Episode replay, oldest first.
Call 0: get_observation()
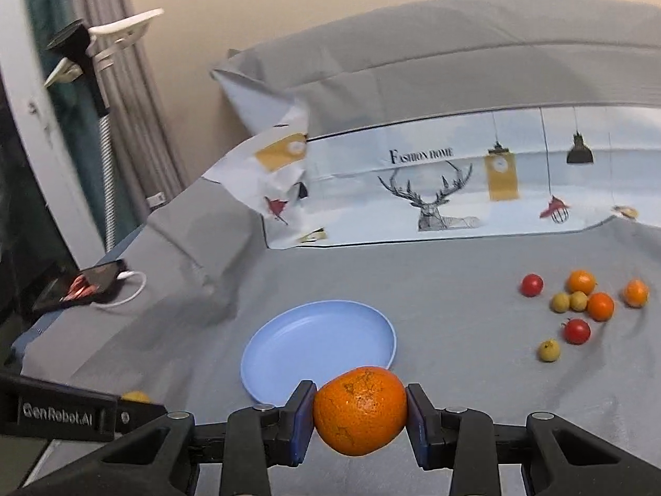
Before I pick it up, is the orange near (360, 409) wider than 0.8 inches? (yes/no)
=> yes
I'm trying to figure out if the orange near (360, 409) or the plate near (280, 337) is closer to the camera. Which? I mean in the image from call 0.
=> the orange
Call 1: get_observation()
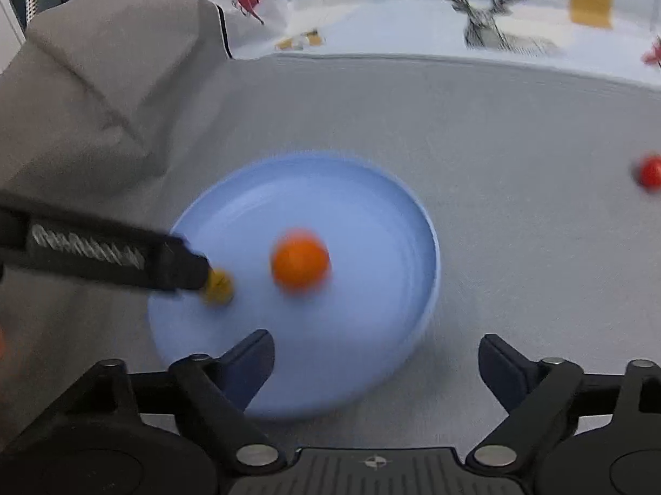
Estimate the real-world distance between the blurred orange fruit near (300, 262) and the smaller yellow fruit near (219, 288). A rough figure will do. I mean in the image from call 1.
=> 2 inches
